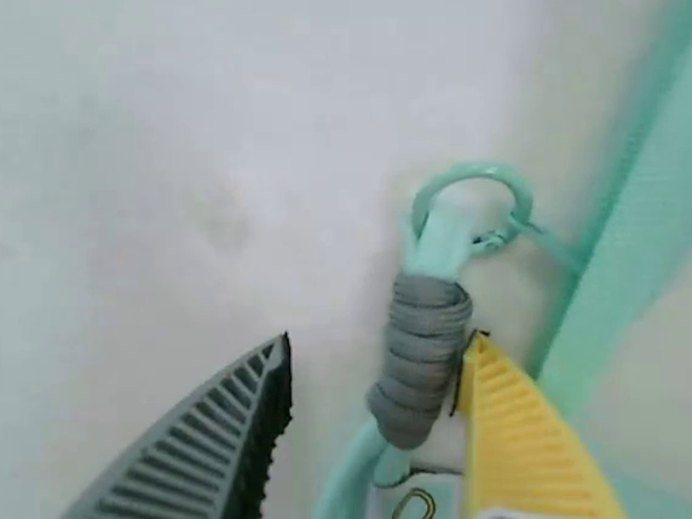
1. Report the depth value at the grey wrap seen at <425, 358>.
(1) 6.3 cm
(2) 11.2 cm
2
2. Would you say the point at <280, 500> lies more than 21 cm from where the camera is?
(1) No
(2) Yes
1
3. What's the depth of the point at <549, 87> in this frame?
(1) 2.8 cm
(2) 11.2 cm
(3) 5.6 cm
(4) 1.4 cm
2
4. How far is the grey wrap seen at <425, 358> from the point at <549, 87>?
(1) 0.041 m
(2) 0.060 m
2
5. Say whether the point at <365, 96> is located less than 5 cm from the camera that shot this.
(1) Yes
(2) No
2
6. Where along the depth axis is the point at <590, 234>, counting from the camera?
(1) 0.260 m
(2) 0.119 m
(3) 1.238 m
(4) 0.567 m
2
